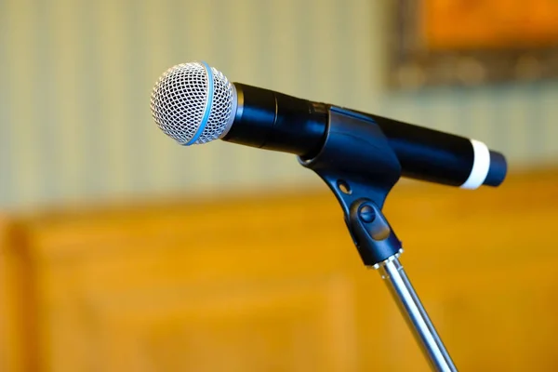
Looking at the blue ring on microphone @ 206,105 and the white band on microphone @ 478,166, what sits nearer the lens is the blue ring on microphone.
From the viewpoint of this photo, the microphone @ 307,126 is 24 inches away.
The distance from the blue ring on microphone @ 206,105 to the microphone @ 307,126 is 3 inches.
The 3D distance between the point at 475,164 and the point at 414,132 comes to 2 inches.
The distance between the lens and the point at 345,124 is 24 inches.
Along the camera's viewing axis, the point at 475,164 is 27 inches out.
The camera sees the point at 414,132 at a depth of 26 inches.
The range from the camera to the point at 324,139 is 24 inches.
